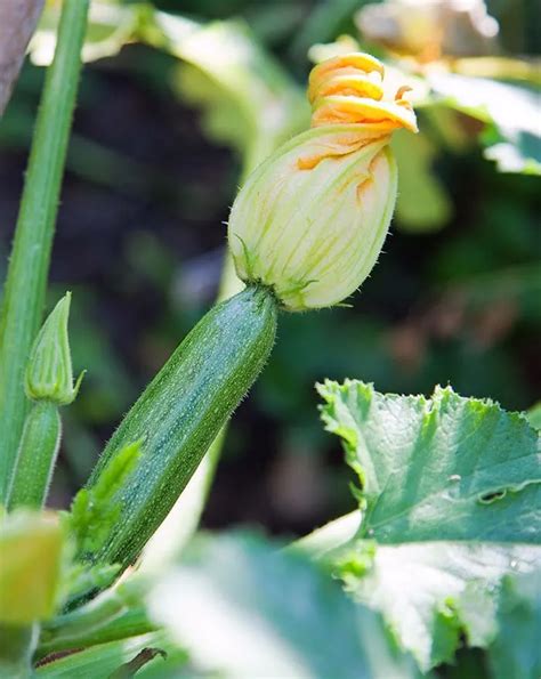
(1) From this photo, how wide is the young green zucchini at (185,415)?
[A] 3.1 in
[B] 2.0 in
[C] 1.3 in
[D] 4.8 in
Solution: C
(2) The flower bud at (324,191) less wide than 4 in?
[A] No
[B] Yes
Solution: B
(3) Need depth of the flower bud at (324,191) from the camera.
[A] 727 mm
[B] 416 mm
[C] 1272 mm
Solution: A
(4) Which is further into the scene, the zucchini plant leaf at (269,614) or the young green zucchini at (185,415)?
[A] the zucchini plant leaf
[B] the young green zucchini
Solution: B
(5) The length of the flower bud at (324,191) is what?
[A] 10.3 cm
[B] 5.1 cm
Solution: A
